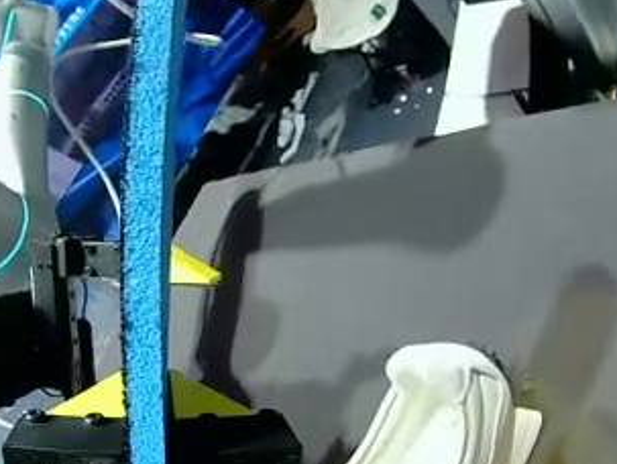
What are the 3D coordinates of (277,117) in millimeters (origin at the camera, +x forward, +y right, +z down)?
(2963, -194, -802)

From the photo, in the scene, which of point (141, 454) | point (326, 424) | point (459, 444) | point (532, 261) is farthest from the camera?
point (326, 424)

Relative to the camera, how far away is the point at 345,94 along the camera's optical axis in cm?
244.1

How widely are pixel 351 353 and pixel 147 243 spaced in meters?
0.374

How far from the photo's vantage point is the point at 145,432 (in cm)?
6.6

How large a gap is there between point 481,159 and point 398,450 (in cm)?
29.1

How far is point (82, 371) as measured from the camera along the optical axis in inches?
9.20

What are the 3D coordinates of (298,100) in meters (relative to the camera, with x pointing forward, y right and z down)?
(2.862, -0.041, -0.885)

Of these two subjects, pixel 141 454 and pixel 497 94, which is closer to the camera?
pixel 141 454

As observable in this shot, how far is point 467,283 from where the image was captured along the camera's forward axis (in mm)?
359

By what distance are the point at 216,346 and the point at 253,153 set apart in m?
2.418

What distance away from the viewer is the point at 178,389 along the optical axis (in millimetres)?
95

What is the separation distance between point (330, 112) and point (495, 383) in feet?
7.715

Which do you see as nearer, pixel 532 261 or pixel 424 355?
pixel 424 355

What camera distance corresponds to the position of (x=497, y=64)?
781mm

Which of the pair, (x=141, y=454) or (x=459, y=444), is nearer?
(x=141, y=454)

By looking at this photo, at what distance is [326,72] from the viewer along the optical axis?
277.8 centimetres

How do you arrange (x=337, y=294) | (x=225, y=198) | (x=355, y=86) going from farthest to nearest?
1. (x=355, y=86)
2. (x=225, y=198)
3. (x=337, y=294)

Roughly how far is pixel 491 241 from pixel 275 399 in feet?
0.885

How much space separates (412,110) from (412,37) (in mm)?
531

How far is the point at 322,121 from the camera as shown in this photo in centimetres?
245.2

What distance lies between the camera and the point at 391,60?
2.151m

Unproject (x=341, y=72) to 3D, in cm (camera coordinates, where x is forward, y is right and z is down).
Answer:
(261.4, 24.9, -99.1)
